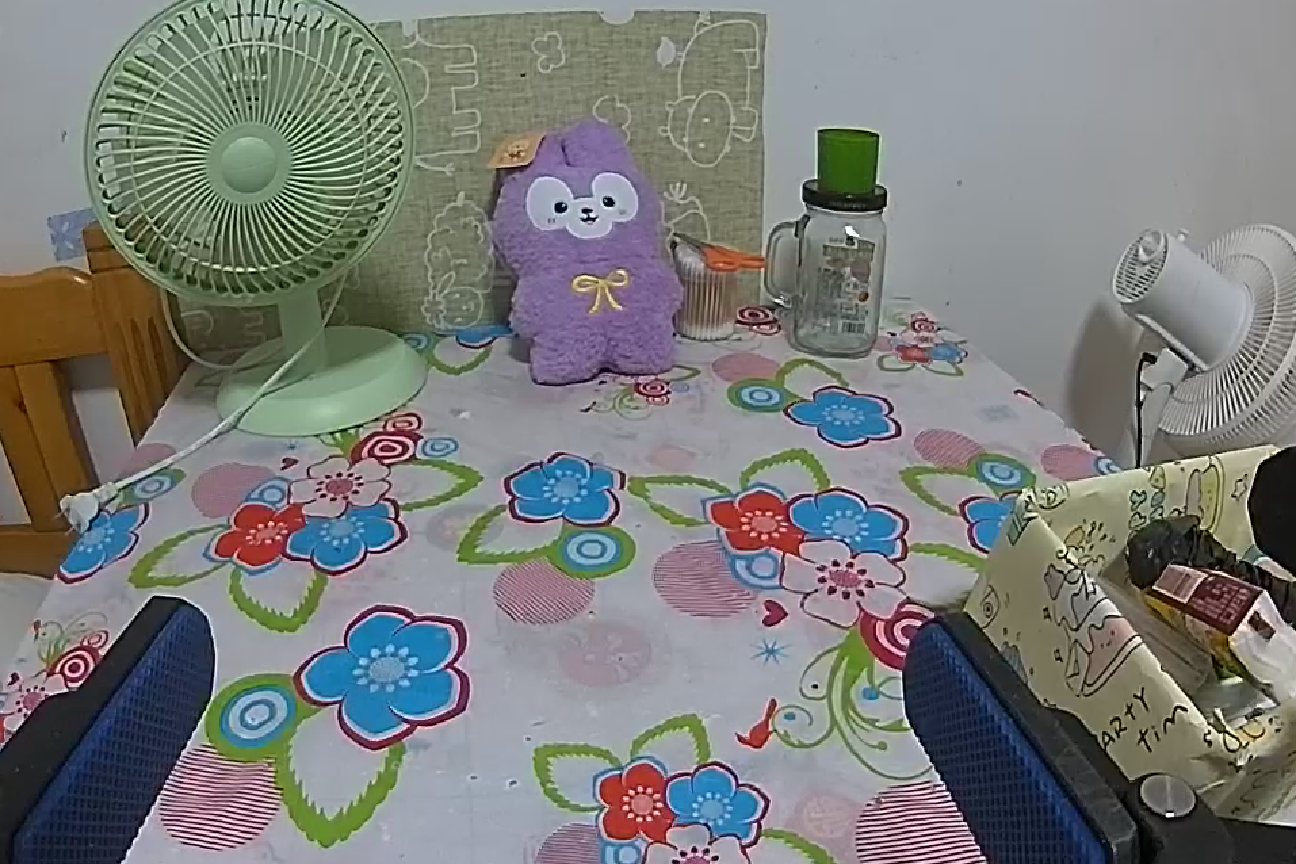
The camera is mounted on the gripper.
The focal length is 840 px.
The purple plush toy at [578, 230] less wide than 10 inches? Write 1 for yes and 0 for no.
1
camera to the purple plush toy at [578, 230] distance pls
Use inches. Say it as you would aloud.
twenty-six inches
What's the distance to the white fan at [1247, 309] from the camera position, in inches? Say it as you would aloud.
twenty-seven inches
